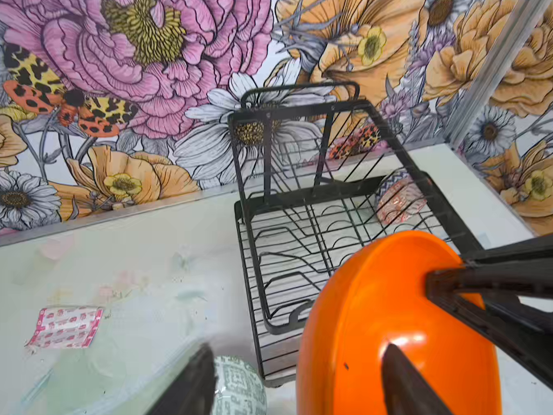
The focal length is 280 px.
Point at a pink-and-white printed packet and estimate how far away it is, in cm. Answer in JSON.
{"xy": [67, 325], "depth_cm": 42.4}
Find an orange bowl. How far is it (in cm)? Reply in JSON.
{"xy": [372, 309], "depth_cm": 13.9}
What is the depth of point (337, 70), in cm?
53.2
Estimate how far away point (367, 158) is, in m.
0.73
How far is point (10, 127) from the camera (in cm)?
40.7
